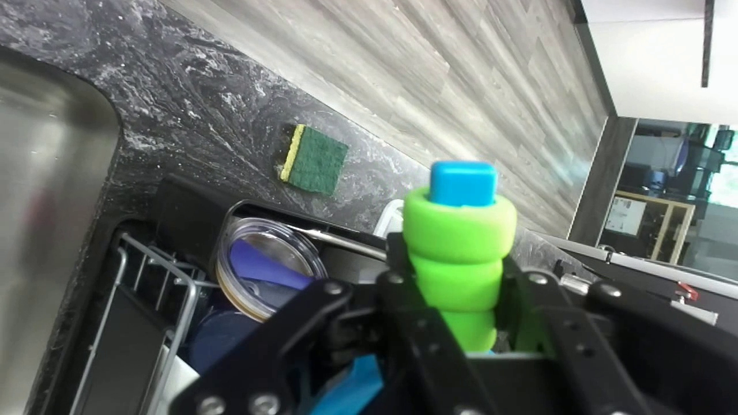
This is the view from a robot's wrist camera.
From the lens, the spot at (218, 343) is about 28 cm away.
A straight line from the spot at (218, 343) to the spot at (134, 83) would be 24 cm long.
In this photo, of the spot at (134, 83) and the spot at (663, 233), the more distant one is the spot at (663, 233).
